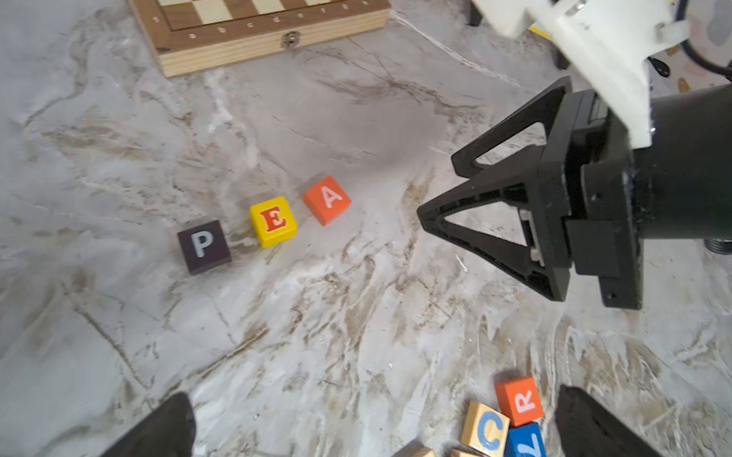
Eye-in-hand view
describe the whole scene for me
A marbled grey-white surface has letter blocks on it, with P, E and A spaced out in a slanted row and a cluster including C and R near the bottom edge. A black robot gripper with open-frame fingers reaches in from the right, with a white part above it. Part of a wooden checkered board sits at the top left, and dark blurry gripper tips show in the bottom corners.
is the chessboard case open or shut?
Looks shut
Which one is deeper in the image, the block at x=327, y=200 or pixel x=662, y=105? Return JSON.
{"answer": "block at x=327, y=200"}
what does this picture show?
A wrist-camera view of a marbled tabletop with colourful letter blocks, part of a wooden checkered board and a black robot gripper coming in from the right.
